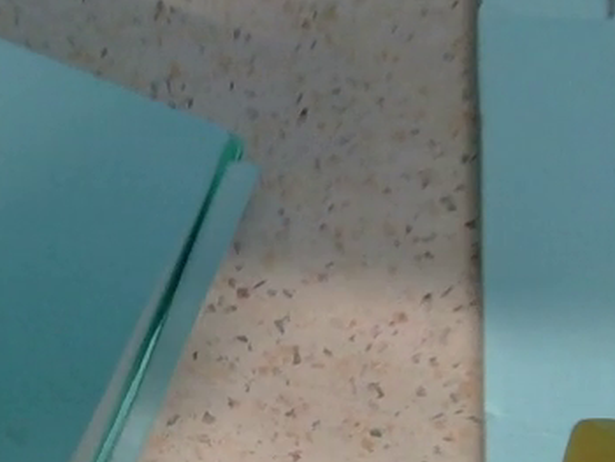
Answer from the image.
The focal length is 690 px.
Input: Need the camera-distance difference: the flat box blank located at column 594, row 211 minus the surface at column 206, row 248. Reply in plain English.
Output: 2.1 in more distance.
Input: Checking: how far is the surface at column 155, row 278 from my camera right now? Reply in plain English.
Output: The depth is 4.8 in.
Input: depth from camera for the surface at column 390, row 411
Reply in plain English.
Output: The camera is 7.1 in from the surface at column 390, row 411.
